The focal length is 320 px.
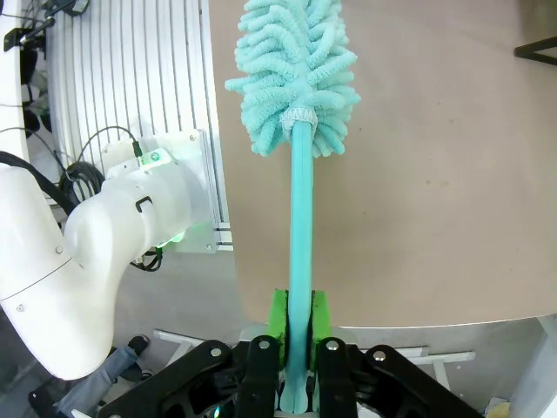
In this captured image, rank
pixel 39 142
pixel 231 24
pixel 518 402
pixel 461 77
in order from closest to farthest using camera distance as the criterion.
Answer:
pixel 461 77
pixel 231 24
pixel 39 142
pixel 518 402

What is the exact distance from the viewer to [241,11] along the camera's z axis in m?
0.33

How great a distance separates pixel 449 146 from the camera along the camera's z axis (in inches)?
13.20

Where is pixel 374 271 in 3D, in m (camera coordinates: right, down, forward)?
(0.131, 0.074, 0.408)

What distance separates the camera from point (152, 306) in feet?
5.76

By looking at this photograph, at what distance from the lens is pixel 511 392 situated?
143.0cm

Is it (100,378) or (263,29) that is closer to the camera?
(263,29)

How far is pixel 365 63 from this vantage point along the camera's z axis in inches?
12.79

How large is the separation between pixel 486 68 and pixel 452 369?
1.69 metres

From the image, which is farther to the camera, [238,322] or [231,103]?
[238,322]

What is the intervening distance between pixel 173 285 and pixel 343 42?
169.4cm

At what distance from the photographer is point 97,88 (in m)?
0.55

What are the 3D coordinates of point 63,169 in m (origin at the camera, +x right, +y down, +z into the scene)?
(-0.509, -0.112, 0.620)

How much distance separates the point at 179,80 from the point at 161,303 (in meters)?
1.52

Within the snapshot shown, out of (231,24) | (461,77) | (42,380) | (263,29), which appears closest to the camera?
(263,29)

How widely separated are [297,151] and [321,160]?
0.803 feet

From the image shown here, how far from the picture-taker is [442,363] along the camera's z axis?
1351 mm

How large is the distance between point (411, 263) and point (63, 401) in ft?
6.07

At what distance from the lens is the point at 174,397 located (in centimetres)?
8.0

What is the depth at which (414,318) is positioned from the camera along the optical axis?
421mm

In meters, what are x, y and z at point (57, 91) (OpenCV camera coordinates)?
(-0.515, -0.294, 0.564)

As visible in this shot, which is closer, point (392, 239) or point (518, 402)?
point (392, 239)

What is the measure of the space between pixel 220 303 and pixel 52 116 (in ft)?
4.19
